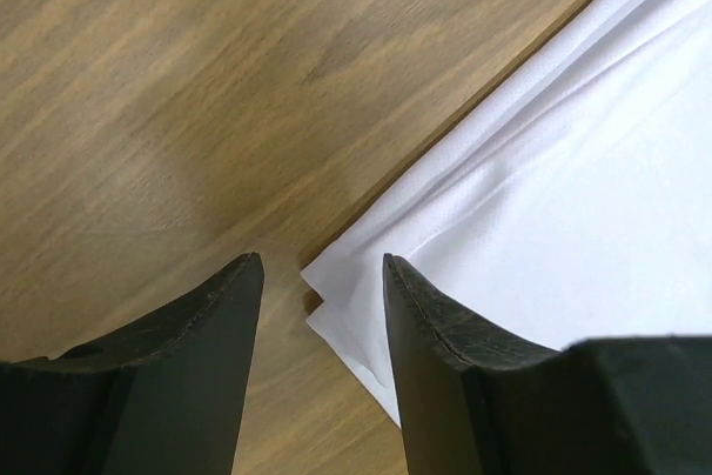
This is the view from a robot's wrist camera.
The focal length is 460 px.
### Estimate how much forward motion is left before the fingertips draw even with the white cloth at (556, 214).
roughly 4.1cm

### Is the white cloth positioned to the left or right of the gripper in this frame?
right

